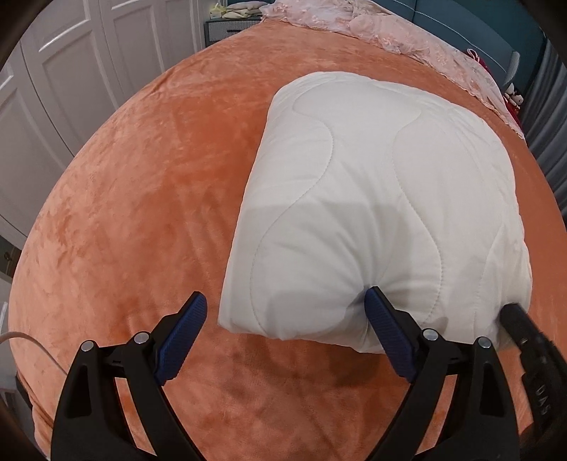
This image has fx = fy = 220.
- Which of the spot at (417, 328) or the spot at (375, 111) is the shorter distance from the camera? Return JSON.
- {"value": "spot at (417, 328)"}
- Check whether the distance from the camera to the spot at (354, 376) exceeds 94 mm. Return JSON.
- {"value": true}
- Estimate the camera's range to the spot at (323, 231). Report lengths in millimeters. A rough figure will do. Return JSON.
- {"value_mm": 108}
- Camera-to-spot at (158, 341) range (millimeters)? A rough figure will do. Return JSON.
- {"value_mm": 66}
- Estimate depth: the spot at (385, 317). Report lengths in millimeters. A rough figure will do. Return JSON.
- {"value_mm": 85}
